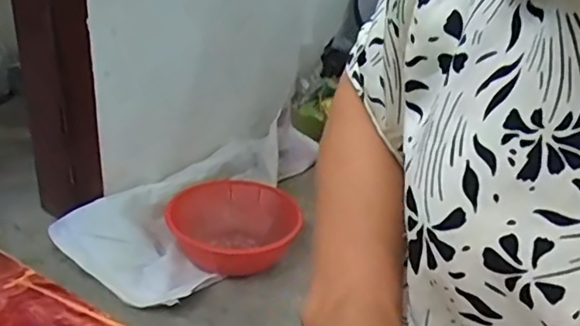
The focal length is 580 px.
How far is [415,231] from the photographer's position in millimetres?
257

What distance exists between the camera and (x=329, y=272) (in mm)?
311

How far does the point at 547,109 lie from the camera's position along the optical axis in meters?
0.203

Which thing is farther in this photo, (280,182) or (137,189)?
(280,182)

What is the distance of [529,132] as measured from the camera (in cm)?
20.8

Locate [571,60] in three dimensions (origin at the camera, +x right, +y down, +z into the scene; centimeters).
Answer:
(9.6, -3.5, 19.7)

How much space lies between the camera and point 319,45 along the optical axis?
2606 millimetres

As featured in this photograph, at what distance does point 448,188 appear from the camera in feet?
0.767

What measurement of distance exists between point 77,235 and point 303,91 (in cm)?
124.4

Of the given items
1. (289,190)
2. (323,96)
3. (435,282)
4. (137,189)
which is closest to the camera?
(435,282)

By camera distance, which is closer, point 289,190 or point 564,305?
point 564,305

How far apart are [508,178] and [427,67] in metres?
0.079

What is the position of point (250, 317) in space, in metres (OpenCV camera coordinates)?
(-0.094, 0.372, 1.395)

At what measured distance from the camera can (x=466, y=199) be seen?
0.226 metres

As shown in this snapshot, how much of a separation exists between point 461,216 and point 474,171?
1.8 cm

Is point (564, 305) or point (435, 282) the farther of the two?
point (435, 282)

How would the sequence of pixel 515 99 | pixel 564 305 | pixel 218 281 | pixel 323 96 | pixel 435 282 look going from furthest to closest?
1. pixel 323 96
2. pixel 218 281
3. pixel 435 282
4. pixel 515 99
5. pixel 564 305

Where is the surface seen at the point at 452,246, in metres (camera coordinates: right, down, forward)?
(0.065, 0.033, 0.232)

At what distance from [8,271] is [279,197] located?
1487 mm

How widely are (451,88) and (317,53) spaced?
2.427m

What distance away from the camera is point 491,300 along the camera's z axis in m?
0.221

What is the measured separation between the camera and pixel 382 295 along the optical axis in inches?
11.41

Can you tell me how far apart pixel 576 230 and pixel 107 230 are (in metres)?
1.533
